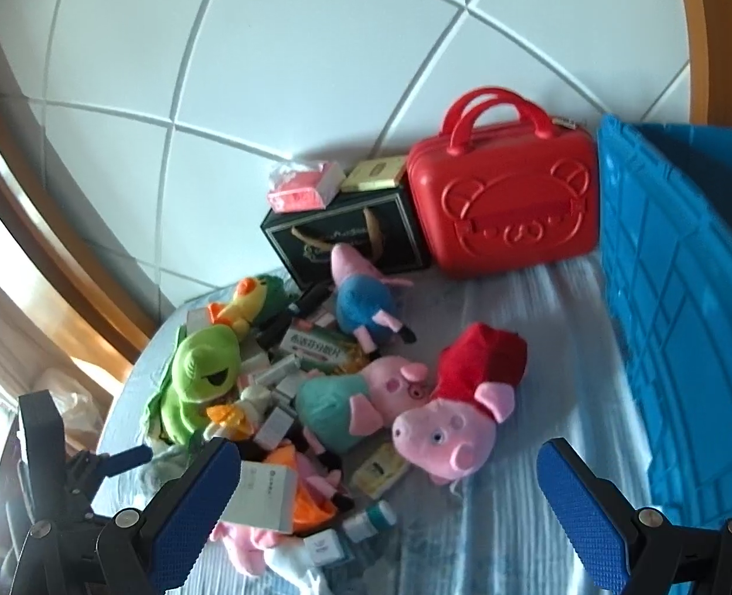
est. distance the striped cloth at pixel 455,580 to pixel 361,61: 773 millimetres.
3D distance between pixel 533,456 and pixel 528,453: 7 millimetres.
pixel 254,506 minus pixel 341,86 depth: -247 millimetres.
